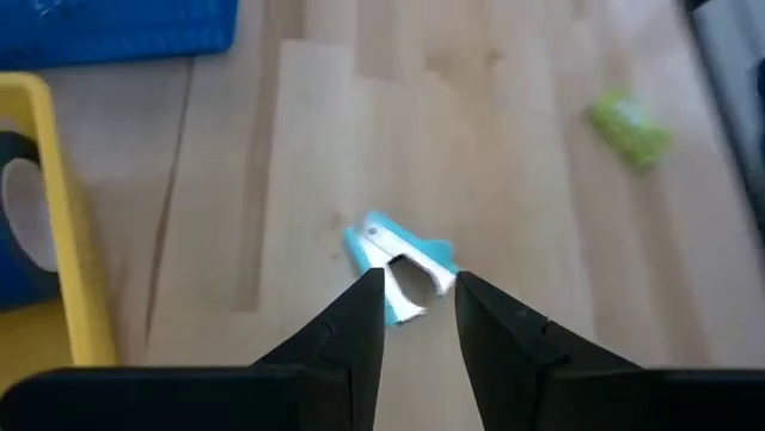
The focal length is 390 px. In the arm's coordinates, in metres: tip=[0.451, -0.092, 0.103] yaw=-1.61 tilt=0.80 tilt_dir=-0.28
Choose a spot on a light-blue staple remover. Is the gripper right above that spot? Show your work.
Light-blue staple remover: at (401, 256)
Where the gripper would land: (364, 330)
Error right in the picture ~ 0.014 m
Error up in the picture ~ 0.033 m
Picture right, in the arm's axes = (cos(yaw), sin(yaw)) = (cos(-1.61), sin(-1.61)) = (-0.039, -0.999)
Picture up, in the arm's axes = (-sin(yaw), cos(yaw)) = (0.999, -0.039)
Move = error right * picture right + error up * picture up = 0.014 * (-0.039, -0.999) + 0.033 * (0.999, -0.039) = (0.032, -0.015) m
Target = tip + move = (0.451, -0.092) + (0.032, -0.015) = (0.483, -0.107) m
Length of the move = sqrt(0.032**2 + (-0.015)**2) = 0.035 m
Lined up (within 0.02 m)? 0.035 >= 0.02, so no
